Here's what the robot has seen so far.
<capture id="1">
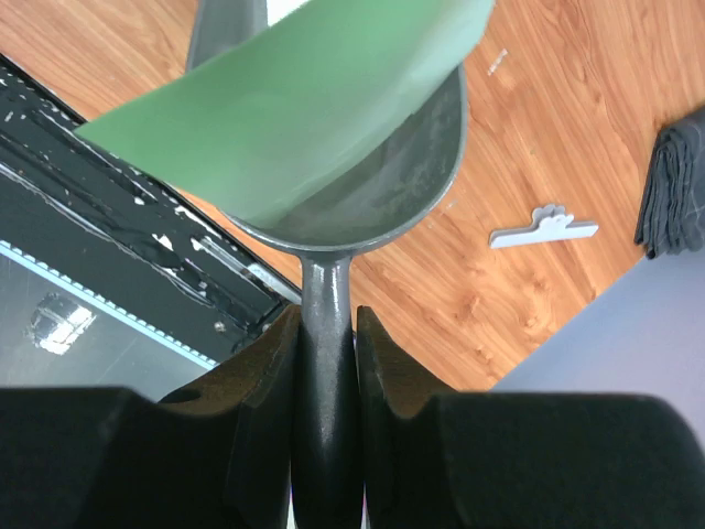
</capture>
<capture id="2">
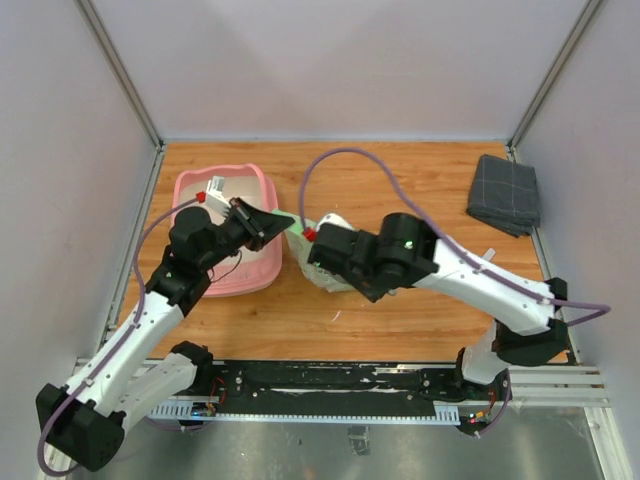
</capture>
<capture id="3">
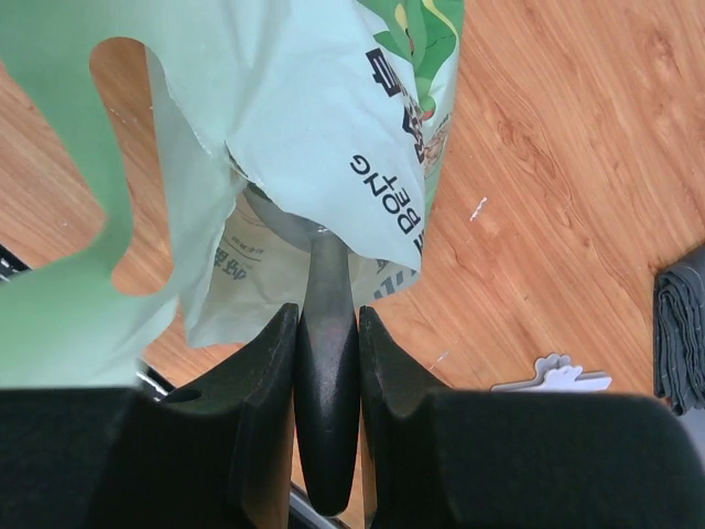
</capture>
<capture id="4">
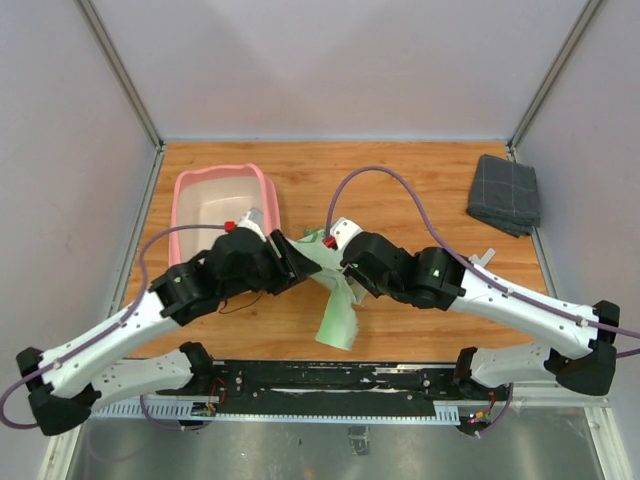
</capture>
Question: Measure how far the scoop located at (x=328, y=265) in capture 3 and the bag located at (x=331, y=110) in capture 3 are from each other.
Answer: approx. 57 mm

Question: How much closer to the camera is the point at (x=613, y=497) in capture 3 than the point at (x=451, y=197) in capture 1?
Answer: 431 mm

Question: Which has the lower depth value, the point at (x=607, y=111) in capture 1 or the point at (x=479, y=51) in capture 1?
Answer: the point at (x=479, y=51) in capture 1

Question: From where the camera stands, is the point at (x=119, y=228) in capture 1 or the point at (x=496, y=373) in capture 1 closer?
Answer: the point at (x=119, y=228) in capture 1

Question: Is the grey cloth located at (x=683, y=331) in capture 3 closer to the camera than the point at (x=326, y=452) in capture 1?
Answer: no

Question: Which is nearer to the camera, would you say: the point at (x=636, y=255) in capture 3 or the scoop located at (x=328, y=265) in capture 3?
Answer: the scoop located at (x=328, y=265) in capture 3

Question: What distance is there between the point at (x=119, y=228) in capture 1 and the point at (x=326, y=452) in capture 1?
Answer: approx. 342 mm

